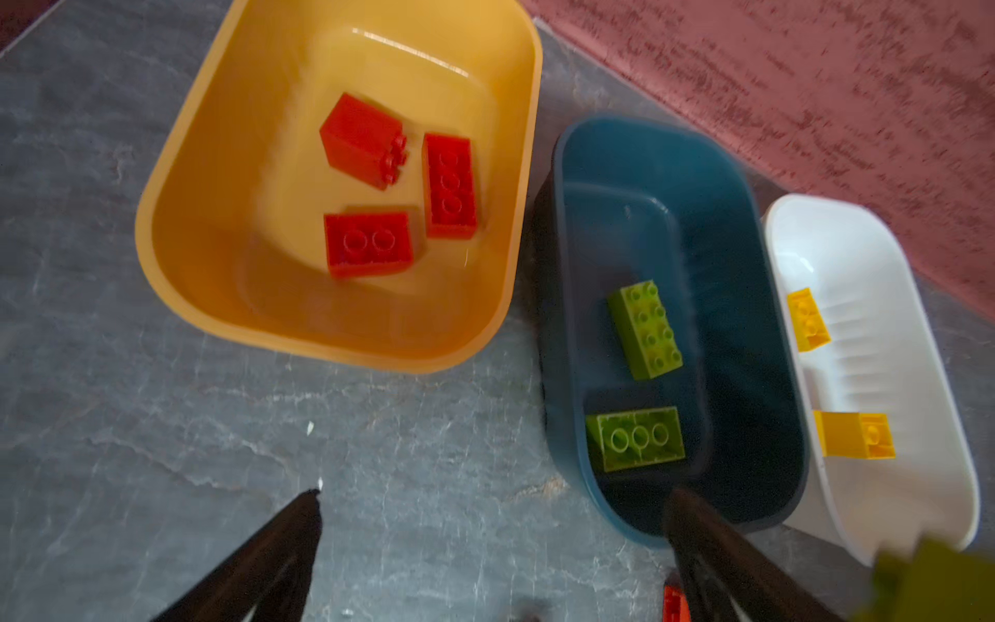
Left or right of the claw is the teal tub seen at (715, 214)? Right
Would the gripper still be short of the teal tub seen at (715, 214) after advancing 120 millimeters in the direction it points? Yes
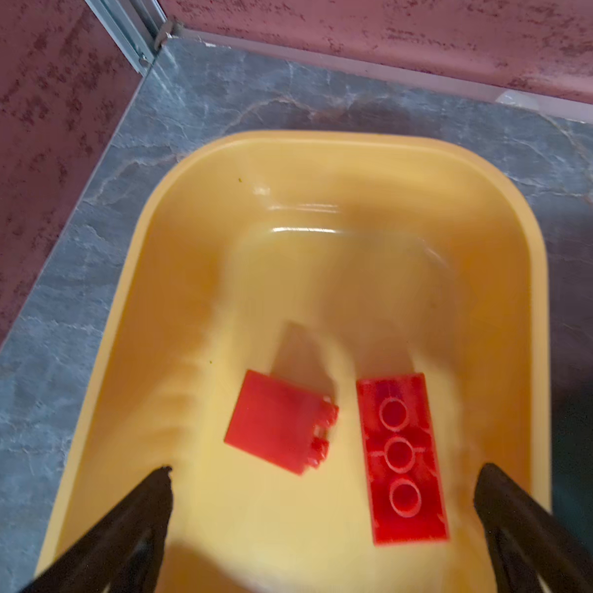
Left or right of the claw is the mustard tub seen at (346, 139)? Right
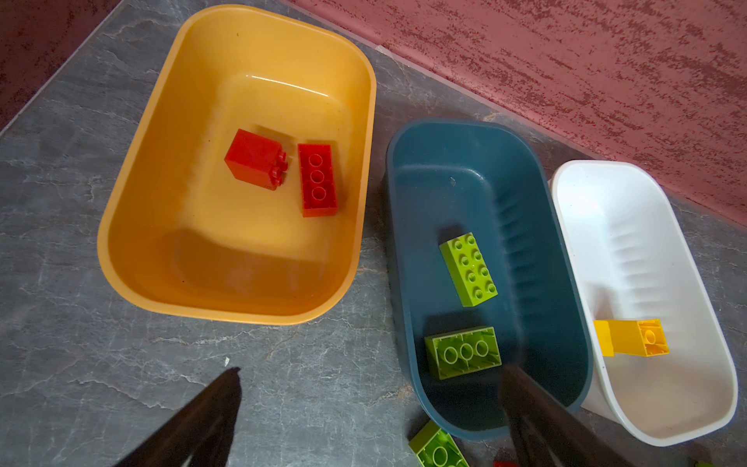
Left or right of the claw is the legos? Left
